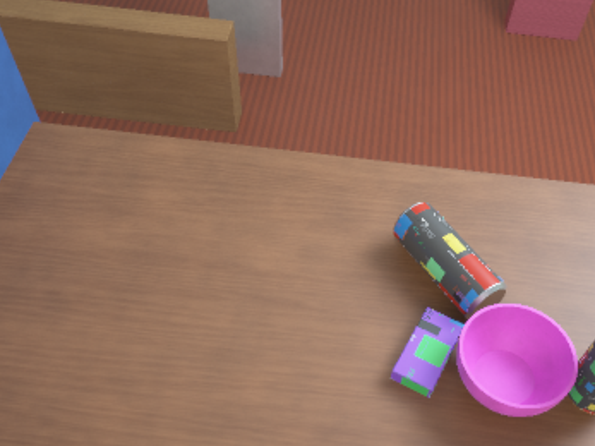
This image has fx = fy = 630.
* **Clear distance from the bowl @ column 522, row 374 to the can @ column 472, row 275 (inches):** 0.4
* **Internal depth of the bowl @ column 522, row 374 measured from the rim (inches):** 1.9
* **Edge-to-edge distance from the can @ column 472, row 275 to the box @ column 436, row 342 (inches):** 0.3
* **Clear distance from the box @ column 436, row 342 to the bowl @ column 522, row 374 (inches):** 0.3
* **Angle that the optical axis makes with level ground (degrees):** 49
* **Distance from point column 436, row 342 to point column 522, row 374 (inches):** 3.6
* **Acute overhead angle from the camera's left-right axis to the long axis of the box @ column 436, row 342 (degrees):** 59
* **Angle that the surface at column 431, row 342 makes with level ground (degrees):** 0
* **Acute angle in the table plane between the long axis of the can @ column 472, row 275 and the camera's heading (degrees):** 31
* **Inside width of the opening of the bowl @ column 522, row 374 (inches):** 4.1
